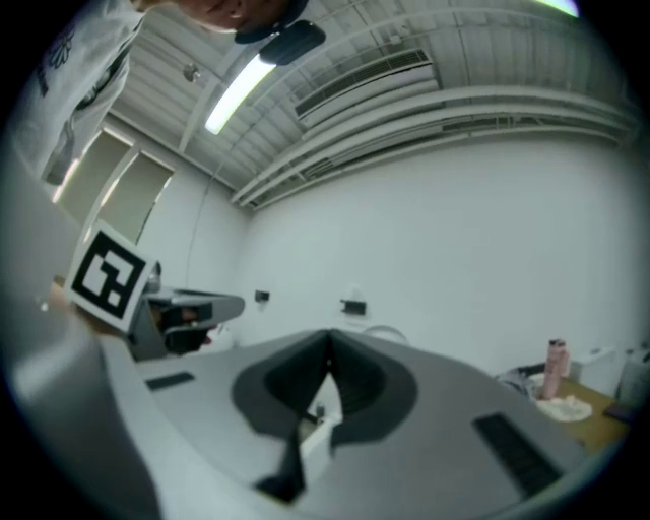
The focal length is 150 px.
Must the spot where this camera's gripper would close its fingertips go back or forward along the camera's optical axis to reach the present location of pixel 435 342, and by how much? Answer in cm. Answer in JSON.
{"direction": "forward", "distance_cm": 63.3}

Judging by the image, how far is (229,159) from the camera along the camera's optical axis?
2.082 m

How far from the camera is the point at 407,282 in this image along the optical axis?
38.12 inches

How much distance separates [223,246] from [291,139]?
2.072 meters

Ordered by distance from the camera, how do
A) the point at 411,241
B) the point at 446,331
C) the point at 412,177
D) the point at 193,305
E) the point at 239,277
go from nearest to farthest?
the point at 193,305 → the point at 446,331 → the point at 411,241 → the point at 412,177 → the point at 239,277

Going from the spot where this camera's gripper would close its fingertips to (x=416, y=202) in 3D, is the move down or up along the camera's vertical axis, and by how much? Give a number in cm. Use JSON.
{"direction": "up", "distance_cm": 49.0}

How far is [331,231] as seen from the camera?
1519 mm

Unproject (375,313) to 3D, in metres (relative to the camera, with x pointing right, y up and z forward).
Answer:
(0.328, -0.407, 1.015)

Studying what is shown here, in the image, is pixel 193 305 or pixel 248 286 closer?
pixel 193 305

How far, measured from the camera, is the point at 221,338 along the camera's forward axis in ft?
4.729

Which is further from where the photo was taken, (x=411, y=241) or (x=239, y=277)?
(x=239, y=277)

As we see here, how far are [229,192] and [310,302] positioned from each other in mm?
2721

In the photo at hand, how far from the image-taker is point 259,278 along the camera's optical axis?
1.940 metres

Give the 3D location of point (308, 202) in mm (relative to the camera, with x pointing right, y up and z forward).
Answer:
(-269, 697, 1929)

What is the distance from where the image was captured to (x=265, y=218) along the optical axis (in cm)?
249.9

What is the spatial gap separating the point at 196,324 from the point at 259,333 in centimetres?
181.9

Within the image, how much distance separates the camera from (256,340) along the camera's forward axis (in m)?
1.560

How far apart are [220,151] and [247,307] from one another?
8.107ft

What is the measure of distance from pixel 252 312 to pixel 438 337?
196.0 centimetres

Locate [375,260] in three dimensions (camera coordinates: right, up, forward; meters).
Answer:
(0.362, -0.037, 1.158)

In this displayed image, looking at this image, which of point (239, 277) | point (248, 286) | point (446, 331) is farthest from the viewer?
point (239, 277)

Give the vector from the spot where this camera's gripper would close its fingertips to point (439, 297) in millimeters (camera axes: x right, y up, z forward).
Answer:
(703, -208, 717)

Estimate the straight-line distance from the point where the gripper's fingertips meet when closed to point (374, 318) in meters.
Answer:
1.033

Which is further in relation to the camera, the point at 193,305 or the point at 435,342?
the point at 435,342

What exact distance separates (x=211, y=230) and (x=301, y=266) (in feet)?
6.387

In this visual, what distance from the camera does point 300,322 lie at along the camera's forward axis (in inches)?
52.40

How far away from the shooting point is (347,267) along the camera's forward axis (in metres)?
1.271
